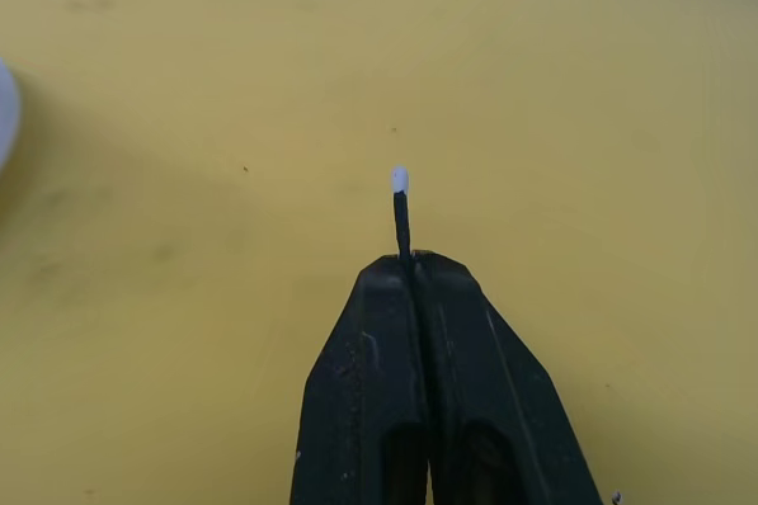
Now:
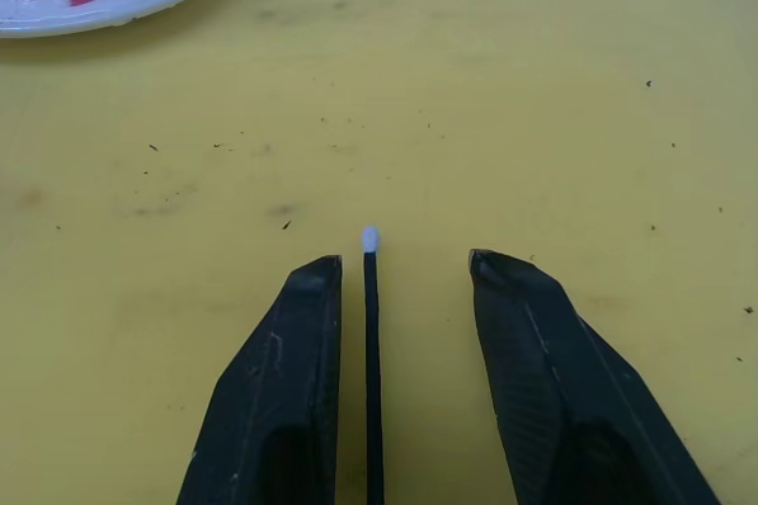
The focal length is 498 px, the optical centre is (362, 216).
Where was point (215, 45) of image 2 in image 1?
out of view
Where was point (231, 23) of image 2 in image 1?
out of view
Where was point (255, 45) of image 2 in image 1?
out of view
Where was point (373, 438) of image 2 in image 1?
moved
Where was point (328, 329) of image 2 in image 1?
on the gripper
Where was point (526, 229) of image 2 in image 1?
out of view
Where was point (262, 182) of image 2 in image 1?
out of view
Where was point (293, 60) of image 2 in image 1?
[48, 399]
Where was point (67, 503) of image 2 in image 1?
out of view
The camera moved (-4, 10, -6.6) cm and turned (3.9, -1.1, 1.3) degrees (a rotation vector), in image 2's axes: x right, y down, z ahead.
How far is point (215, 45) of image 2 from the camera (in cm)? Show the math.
In image 1: out of view, so can't triangulate
Depth: about 17.4 cm
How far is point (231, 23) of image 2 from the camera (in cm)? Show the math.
In image 1: out of view, so can't triangulate
Depth: about 18.5 cm
